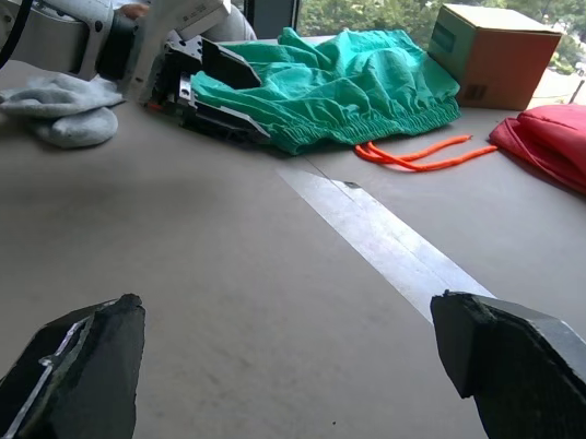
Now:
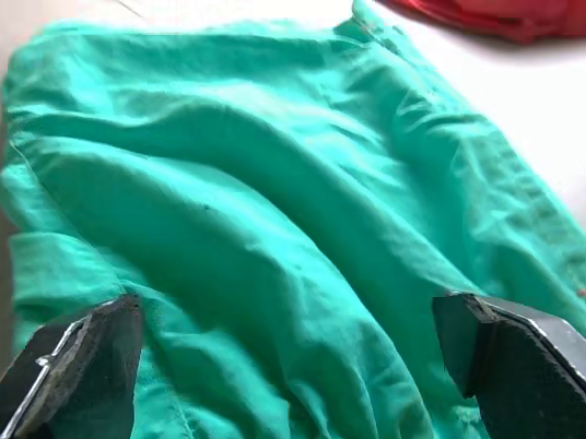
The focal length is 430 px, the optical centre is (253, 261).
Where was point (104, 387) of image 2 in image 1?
on the gripper
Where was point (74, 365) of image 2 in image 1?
on the gripper
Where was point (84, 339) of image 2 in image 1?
on the gripper
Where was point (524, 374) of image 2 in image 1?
on the gripper
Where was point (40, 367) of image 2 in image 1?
on the gripper
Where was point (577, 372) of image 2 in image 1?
on the gripper
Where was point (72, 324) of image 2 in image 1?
on the gripper
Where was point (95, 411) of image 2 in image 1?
on the gripper
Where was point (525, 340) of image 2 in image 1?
on the gripper
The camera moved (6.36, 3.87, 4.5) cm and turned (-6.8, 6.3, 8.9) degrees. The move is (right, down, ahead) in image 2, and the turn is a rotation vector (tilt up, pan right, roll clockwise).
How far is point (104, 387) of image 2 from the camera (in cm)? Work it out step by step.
In image 1: it moves with the camera, so can't triangulate
Estimated depth ~ 7.5 cm
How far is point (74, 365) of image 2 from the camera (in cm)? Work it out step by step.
In image 1: it moves with the camera, so can't triangulate
Estimated depth ~ 6.8 cm
